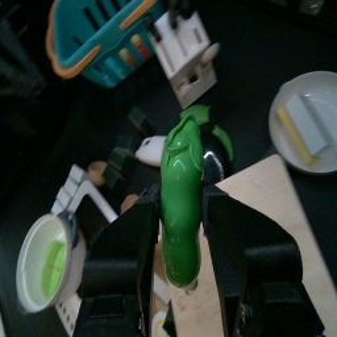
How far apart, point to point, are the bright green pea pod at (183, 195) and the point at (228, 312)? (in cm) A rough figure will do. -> 5cm
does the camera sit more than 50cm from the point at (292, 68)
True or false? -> false
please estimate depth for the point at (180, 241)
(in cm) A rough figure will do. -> 12cm
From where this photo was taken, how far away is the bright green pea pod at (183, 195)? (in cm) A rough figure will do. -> 12cm
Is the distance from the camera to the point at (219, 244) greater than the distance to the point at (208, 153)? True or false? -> false
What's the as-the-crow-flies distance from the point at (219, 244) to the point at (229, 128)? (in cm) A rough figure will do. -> 27cm
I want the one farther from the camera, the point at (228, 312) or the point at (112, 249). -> the point at (228, 312)
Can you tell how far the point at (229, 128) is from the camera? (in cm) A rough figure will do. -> 36cm
